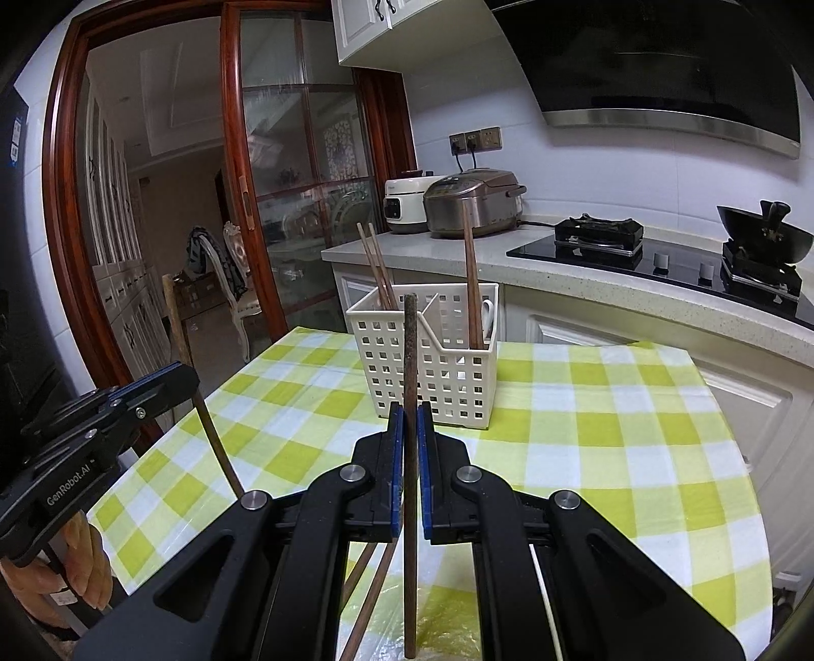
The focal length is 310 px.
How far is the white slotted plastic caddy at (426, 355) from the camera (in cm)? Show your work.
Physical size ≈ 14.8 cm
Edges: (360, 355), (496, 355)
Size in pixels = 496 - 360 = 136 px
Distance from the camera = focal length * physical size / size in pixels = 310 * 14.8 / 136 = 33.7 cm
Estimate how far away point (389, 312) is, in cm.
30.8
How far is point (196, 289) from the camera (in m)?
4.600
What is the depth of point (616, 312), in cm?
46.9
